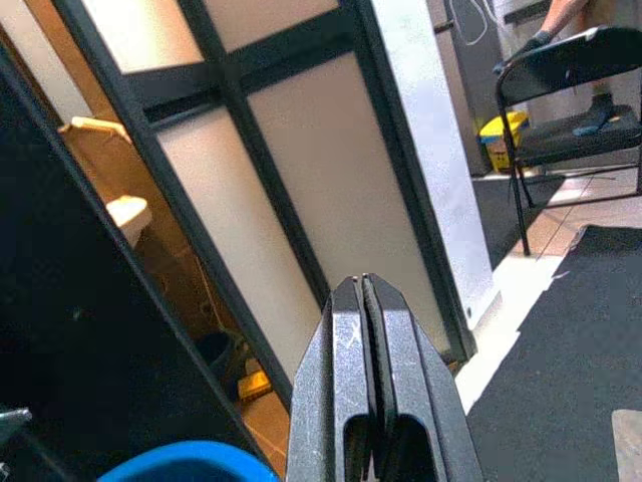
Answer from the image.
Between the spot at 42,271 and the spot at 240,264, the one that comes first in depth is the spot at 42,271.
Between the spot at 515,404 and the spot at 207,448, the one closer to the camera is the spot at 207,448.
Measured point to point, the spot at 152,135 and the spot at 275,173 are 32.0 cm apart.
